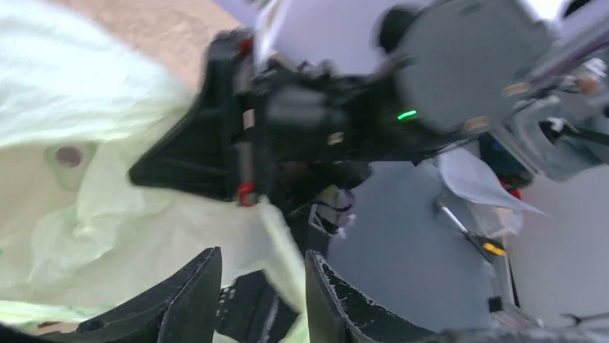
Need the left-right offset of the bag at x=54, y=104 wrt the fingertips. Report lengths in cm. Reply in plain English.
For the fingers to line up with the bag, the hand should shift 10.5 centimetres to the left.
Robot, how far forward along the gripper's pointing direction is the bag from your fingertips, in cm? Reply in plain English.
For the fingertips to be even with the bag, the arm must advance 7.1 centimetres.
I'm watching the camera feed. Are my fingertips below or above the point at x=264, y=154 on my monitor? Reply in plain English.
The fingertips appear below the point at x=264, y=154 in the photo.
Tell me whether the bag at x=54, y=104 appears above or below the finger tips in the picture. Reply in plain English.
The bag at x=54, y=104 appears above the finger tips in the picture.
